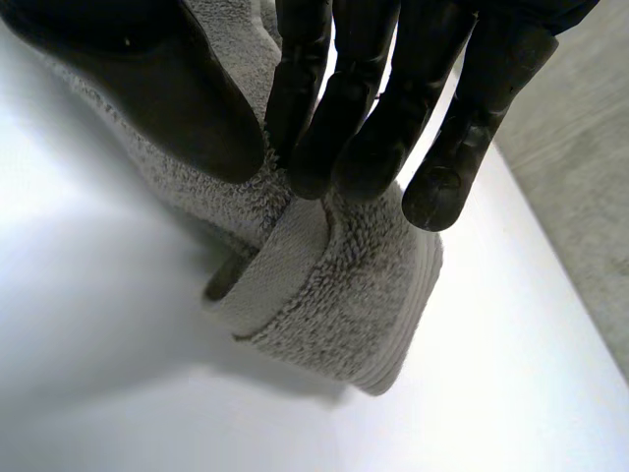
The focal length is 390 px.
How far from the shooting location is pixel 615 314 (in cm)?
54.4

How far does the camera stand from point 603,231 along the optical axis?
554 millimetres

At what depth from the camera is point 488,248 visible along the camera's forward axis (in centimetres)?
48.5

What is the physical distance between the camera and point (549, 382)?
433 mm

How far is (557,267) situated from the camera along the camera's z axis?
574 mm

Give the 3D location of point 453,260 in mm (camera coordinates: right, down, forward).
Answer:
(158, 30, 428)

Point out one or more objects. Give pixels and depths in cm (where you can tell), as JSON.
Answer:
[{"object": "grey towel", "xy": [333, 296]}, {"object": "white table", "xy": [109, 354], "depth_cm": 18.4}]

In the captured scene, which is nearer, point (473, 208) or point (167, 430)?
point (167, 430)

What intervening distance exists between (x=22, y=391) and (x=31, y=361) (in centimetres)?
1.3

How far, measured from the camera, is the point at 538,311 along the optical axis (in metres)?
0.486

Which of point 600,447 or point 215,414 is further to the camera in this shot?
point 600,447

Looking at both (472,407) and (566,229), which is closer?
(472,407)

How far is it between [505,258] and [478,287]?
0.097m

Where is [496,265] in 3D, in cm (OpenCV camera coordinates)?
(23.0, 4.0, 47.8)

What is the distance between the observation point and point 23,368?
16.9cm

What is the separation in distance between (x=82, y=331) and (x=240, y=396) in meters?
0.086

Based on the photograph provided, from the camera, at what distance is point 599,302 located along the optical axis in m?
0.558

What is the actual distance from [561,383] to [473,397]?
0.589ft
